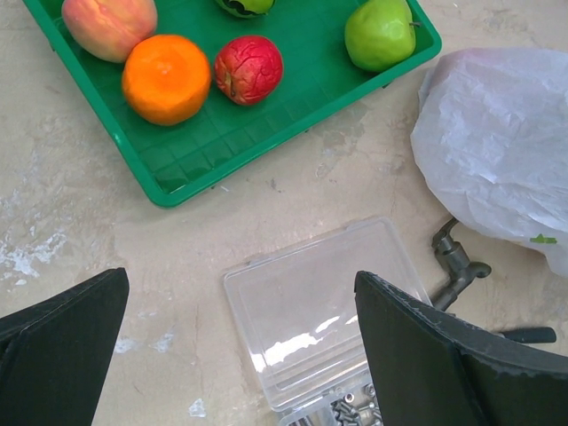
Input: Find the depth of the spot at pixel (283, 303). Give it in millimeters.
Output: 392 mm
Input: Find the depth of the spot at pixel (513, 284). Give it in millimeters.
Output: 492 mm
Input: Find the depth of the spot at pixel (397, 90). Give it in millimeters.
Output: 489 mm
